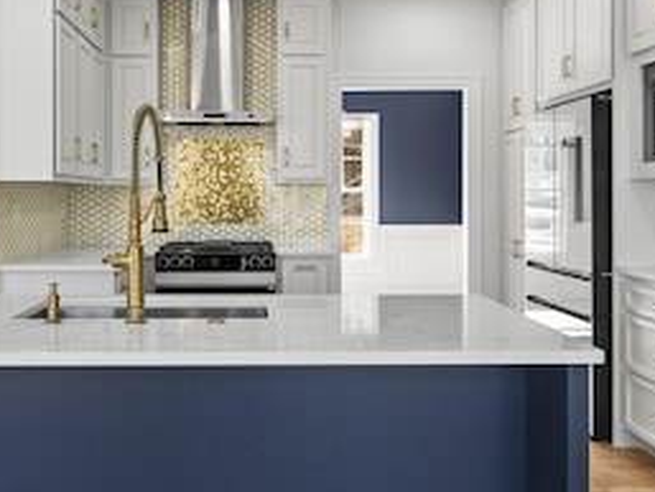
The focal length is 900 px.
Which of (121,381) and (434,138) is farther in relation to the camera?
(434,138)

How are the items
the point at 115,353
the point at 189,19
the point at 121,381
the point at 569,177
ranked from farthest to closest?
1. the point at 189,19
2. the point at 569,177
3. the point at 121,381
4. the point at 115,353

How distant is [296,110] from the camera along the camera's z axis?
5.42m

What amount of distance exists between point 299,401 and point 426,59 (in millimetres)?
3904

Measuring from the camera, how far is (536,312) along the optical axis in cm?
502

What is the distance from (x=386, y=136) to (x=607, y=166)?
12.5 feet

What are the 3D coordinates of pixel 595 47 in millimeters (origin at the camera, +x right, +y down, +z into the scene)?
(1298, -975, 4496)

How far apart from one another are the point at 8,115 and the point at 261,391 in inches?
97.3

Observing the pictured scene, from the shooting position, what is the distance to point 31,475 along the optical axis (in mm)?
2202

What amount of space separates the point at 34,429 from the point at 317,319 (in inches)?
30.1

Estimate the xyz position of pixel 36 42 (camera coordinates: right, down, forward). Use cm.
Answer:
(-136, -95, 411)

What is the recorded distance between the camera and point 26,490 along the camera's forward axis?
2202 millimetres

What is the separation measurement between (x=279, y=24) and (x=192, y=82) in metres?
0.64

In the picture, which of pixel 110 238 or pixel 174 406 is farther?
pixel 110 238

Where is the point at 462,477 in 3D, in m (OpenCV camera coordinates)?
(0.33, 0.58, 2.30)

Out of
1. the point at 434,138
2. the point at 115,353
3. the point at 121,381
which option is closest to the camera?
the point at 115,353

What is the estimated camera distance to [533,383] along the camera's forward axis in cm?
223

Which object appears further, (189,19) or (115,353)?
(189,19)

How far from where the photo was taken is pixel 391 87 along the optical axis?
5755mm

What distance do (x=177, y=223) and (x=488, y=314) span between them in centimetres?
349

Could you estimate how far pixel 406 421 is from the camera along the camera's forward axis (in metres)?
2.27

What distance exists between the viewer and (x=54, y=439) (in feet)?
7.23

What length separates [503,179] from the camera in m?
5.78
